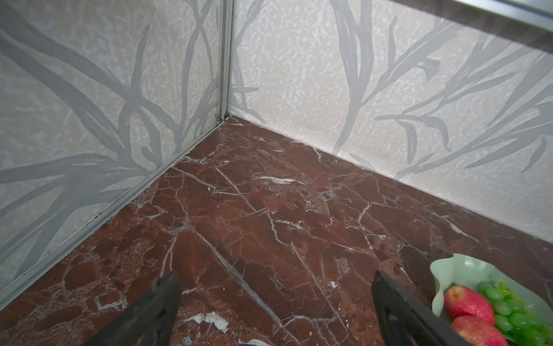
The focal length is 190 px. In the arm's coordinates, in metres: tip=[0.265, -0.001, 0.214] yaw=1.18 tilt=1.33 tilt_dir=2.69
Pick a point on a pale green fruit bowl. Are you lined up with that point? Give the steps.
Pale green fruit bowl: at (461, 269)
Where the gripper would land, going straight down: below the picture
Error right in the picture ≈ 0.372 m
Error up in the picture ≈ 0.109 m
Picture right, in the arm's axes = (cos(yaw), sin(yaw)) = (cos(1.18), sin(1.18)) = (0.381, 0.925)
Picture up, in the arm's axes = (-sin(yaw), cos(yaw)) = (-0.925, 0.381)
Move = error right × picture right + error up × picture up = 0.372 × (0.381, 0.925) + 0.109 × (-0.925, 0.381) = (0.041, 0.386) m
New position = tip + move = (0.265, -0.001) + (0.041, 0.386) = (0.306, 0.385) m
Length of the move = √(0.041² + 0.386²) = 0.388 m
Lined up (within 0.02 m)? 0.388 ≥ 0.02, so no
